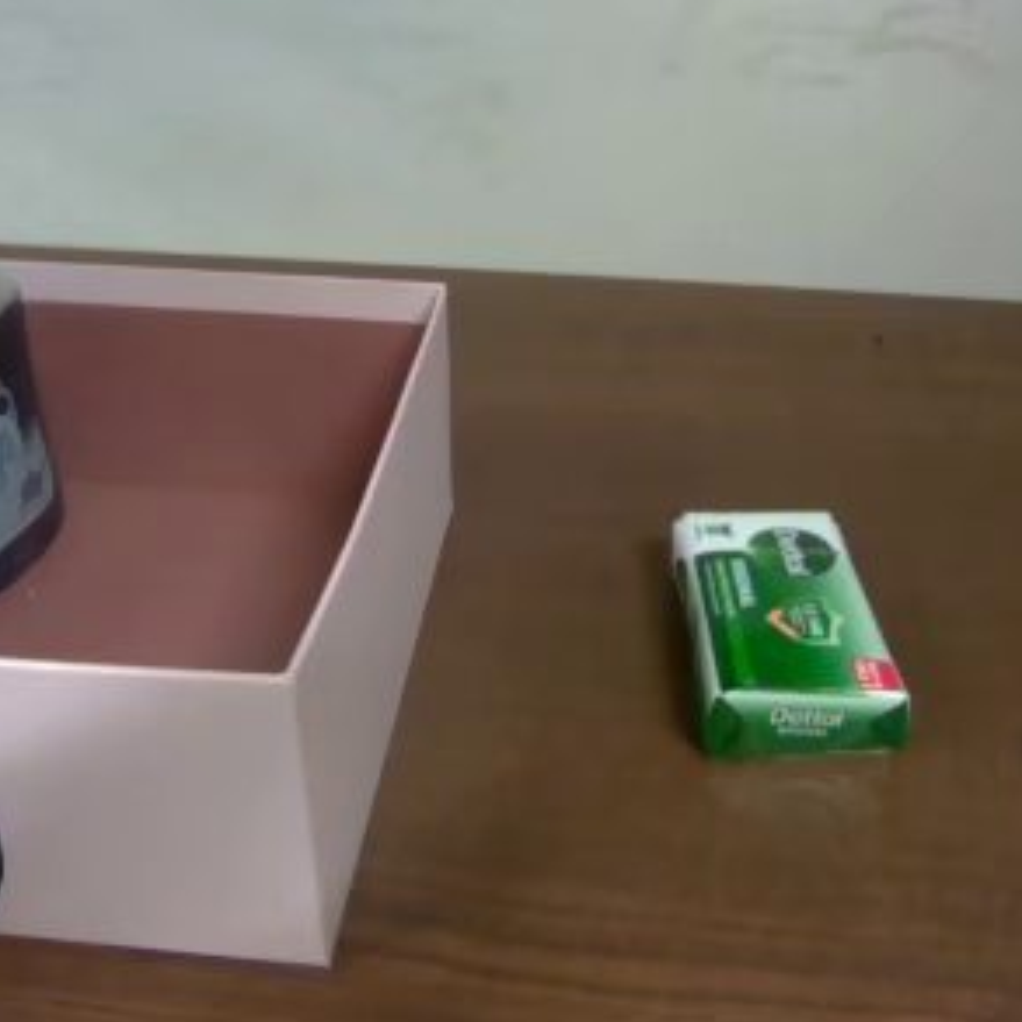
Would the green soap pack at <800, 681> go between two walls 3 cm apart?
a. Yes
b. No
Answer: b
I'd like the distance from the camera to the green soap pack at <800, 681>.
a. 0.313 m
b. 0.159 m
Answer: a
